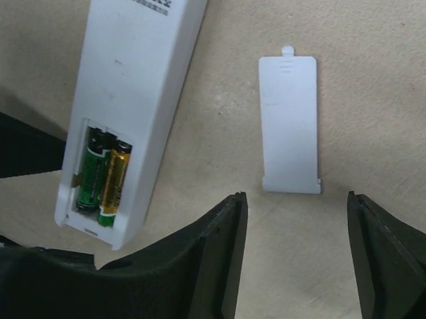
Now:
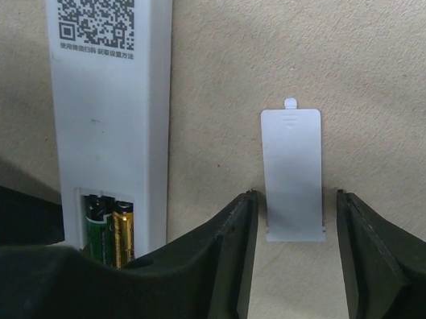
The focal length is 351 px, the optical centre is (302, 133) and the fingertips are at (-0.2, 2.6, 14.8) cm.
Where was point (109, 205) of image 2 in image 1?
[111, 142]
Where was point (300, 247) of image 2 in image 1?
[297, 200]
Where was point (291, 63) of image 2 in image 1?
[289, 10]
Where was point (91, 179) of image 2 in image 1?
[101, 114]
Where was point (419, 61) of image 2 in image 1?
[417, 9]
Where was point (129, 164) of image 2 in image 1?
[138, 108]
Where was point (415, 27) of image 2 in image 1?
out of view
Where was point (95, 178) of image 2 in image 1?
[104, 115]
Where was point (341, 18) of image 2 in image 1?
out of view
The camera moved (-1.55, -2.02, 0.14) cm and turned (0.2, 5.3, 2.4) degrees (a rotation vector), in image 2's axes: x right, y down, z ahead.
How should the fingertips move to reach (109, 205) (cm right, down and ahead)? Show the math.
Match in image 1: (111, 142)
Lens distortion: small
Without the rotation = (111, 142) rotated by (-0.2, -5.3, -2.4) degrees = (67, 153)
Shift in y = 153 - 205 = -52 px
Pixels from centre = 153 - 133 = 20 px
Depth = (focal length * move down - pixels from centre * move ahead) / shift = (351 * (-2.02) - 20 * 0.14) / (-52) = (-709.02 - 2.8) / (-52) = -711.82 / (-52) = 13.7 cm
Right of the camera = (x - centre x) * depth / focal length = (109 - 302) * 13.7 / 351 = -7.5 cm
Down from the camera = (y - centre y) * depth / focal length = (205 - 133) * 13.7 / 351 = 2.8 cm
Offset = (right, down, depth) - fingertips = (-7.5, 2.8, 13.7) - (-0.2, 2.6, 14.8) = (-7.3, 0.2, -1.1) cm
If I closed now, would that point be between the fingertips? no
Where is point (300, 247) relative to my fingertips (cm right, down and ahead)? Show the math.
Match in image 1: (297, 200)
Lens distortion: small
Without the rotation = (297, 200) rotated by (-0.2, -5.3, -2.4) degrees = (267, 202)
Shift in y = 202 - 247 = -45 px
Pixels from centre = 202 - 133 = 69 px
Depth = (focal length * move down - pixels from centre * move ahead) / shift = (351 * (-2.02) - 69 * 0.14) / (-45) = (-709.02 - 9.66) / (-45) = -718.68 / (-45) = 16.0 cm
Right of the camera = (x - centre x) * depth / focal length = (300 - 302) * 16.0 / 351 = -0.1 cm
Down from the camera = (y - centre y) * depth / focal length = (247 - 133) * 16.0 / 351 = 5.2 cm
Offset = (right, down, depth) - fingertips = (-0.1, 5.2, 16.0) - (-0.2, 2.6, 14.8) = (0.1, 2.6, 1.2) cm
If I closed now, would that point be between the fingertips? no
